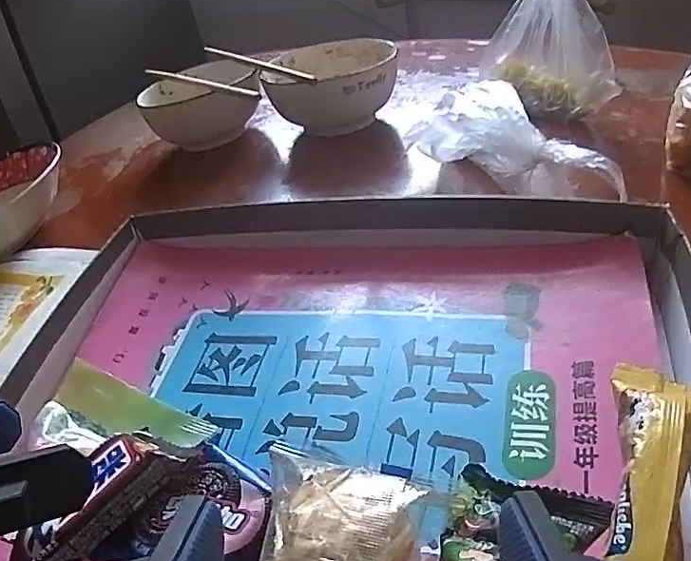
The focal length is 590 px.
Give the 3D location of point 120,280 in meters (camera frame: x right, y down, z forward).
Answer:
(-0.131, -0.003, 0.324)

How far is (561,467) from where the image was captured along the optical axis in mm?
192

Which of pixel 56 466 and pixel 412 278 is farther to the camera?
pixel 412 278

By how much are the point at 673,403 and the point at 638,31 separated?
1.202 meters

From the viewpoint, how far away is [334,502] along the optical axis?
15.1cm

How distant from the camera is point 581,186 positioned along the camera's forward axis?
29.6 cm

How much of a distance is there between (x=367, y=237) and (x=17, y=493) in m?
0.225

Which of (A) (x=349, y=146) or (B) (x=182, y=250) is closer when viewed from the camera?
(B) (x=182, y=250)

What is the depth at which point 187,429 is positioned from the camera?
236 mm

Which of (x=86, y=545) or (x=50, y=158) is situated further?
(x=50, y=158)

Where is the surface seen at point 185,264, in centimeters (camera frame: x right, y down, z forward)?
(-9.2, -1.0, 33.1)

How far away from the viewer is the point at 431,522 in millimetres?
167

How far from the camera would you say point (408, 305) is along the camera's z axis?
0.273m

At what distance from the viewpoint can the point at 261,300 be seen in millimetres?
298

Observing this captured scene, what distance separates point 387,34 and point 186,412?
1.182 metres

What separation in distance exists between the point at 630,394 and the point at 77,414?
8.95 inches

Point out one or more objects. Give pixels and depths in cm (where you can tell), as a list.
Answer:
- clear pastry packet (338,545)
- chocolate bar (115,497): 17.4 cm
- yellow wafer bar (652,478): 14.5 cm

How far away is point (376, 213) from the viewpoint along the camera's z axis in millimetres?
304
